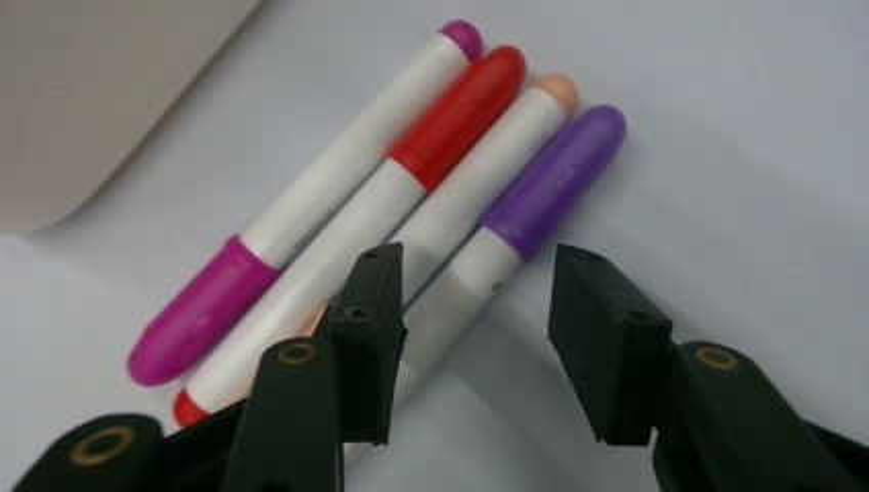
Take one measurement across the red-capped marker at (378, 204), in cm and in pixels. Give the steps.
Actual span ≈ 13.5 cm
Opposite edges: (180, 422), (519, 51)
Apparent span = √((519 − 180)² + (422 − 51)²) = 503 px
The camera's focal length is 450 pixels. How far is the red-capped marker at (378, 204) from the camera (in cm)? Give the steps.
Distance from the camera = focal length × actual span / apparent span = 450 × 13.5 / 503 = 12.1 cm
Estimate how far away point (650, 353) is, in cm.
6.9
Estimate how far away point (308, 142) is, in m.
0.140
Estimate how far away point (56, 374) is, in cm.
13.6
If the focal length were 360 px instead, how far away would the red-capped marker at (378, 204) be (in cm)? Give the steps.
Distance from the camera = focal length × actual span / apparent span = 360 × 13.5 / 503 = 9.7 cm
